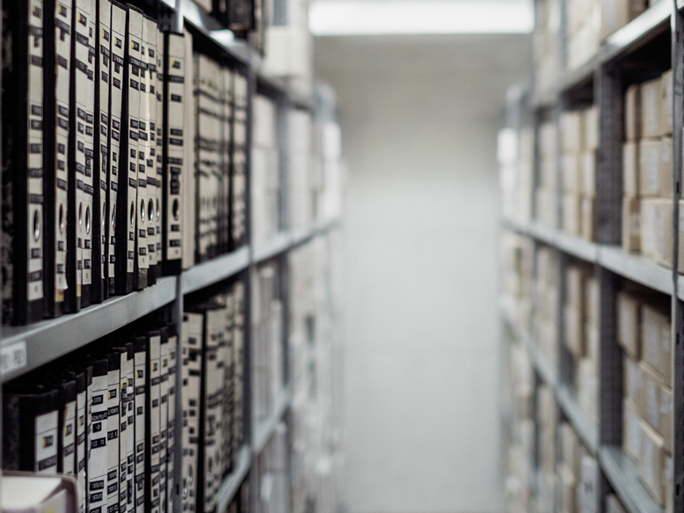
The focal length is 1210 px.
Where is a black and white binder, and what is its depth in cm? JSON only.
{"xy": [57, 131], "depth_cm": 118.9}
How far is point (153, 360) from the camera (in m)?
1.451
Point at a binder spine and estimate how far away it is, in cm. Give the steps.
Pixel: (116, 150)
Edges: (113, 292), (119, 7)
Apparent size = √((119 − 113)² + (292 − 7)²) = 285 px
Actual size ≈ 31.6 cm
Depth = focal length × actual size ÷ apparent size = 1210 × 31.6 ÷ 285 = 134.2 cm
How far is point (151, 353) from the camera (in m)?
1.445
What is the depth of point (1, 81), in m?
1.132
